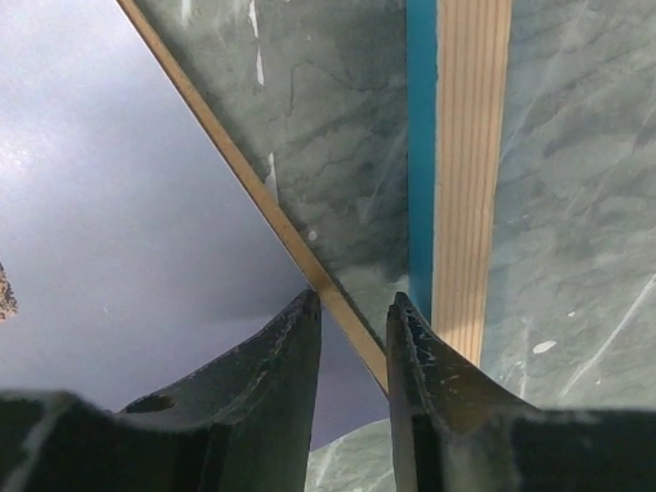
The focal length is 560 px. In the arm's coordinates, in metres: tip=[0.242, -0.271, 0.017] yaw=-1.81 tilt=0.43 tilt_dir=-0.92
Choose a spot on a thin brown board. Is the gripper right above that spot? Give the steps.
Thin brown board: pixel (333, 298)
Spot straight below the gripper: (344, 280)
Error right in the image ≈ -0.003 m
Error up in the image ≈ -0.004 m
Image right, in the arm's axes = (cos(yaw), sin(yaw)) = (cos(-1.81), sin(-1.81)) = (-0.237, -0.972)
Image up, in the arm's axes = (-sin(yaw), cos(yaw)) = (0.972, -0.237)
Move = error right × image right + error up × image up = -0.003 × (-0.237, -0.972) + (-0.004) × (0.972, -0.237) = (-0.003, 0.004) m
New position = tip + move = (0.242, -0.271) + (-0.003, 0.004) = (0.239, -0.267) m
Length of the move = √((-0.003)² + 0.004²) = 0.005 m
Lined up (within 0.02 m)? 0.005 < 0.02, so yes
